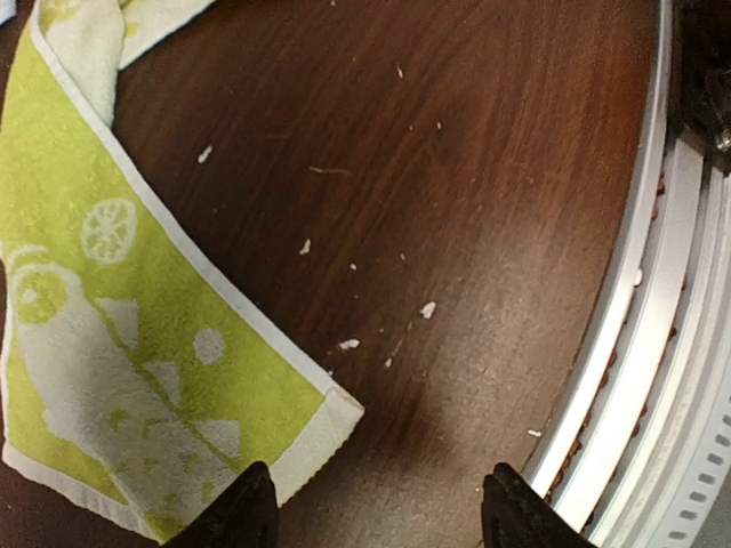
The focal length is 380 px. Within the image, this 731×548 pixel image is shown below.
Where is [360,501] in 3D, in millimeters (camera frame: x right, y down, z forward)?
(-6, 88, 140)

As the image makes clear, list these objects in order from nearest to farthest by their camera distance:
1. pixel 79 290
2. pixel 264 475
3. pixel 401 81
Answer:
pixel 264 475
pixel 79 290
pixel 401 81

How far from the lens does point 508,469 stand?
0.084 meters

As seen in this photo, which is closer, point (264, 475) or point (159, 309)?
point (264, 475)

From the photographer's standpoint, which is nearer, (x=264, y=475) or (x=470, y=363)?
(x=264, y=475)

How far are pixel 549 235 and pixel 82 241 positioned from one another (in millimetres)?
201

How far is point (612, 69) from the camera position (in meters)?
0.155

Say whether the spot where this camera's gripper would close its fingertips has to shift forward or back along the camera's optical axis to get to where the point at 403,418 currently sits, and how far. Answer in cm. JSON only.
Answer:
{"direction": "forward", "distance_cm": 4.9}

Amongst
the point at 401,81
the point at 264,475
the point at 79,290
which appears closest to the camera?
the point at 264,475

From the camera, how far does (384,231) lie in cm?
14.8

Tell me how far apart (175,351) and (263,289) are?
46 mm

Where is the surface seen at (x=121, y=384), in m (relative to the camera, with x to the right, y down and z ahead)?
(-0.101, 0.039, 0.128)

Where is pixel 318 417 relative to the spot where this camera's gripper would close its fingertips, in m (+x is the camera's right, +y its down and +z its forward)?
(-0.023, -0.003, 0.046)

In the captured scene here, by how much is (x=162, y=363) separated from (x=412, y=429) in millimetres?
106

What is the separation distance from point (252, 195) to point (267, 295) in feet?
0.136

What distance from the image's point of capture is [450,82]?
153 millimetres

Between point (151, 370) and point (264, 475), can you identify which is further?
point (151, 370)

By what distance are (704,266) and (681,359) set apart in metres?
0.049

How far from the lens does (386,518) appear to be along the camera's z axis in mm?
139

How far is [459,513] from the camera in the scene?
139mm

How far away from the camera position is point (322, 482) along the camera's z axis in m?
0.140

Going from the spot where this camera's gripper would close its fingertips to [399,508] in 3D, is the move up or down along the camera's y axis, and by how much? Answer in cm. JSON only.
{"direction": "down", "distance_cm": 3.8}

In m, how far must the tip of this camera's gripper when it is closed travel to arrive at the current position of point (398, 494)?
0.057

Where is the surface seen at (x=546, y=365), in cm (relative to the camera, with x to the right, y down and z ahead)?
(7.0, 3.2, 14.4)

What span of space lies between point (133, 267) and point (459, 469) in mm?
161

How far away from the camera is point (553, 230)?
0.148 metres

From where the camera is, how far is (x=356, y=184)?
0.150 metres
